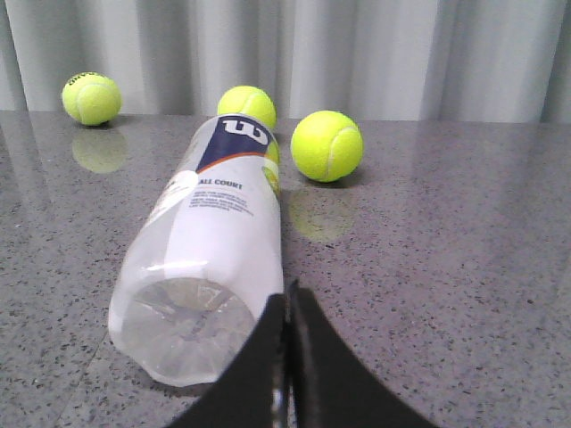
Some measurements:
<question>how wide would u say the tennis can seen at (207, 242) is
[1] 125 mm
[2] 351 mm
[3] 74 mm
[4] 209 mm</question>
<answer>[3] 74 mm</answer>
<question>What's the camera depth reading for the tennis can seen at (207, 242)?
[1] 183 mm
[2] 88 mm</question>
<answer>[1] 183 mm</answer>
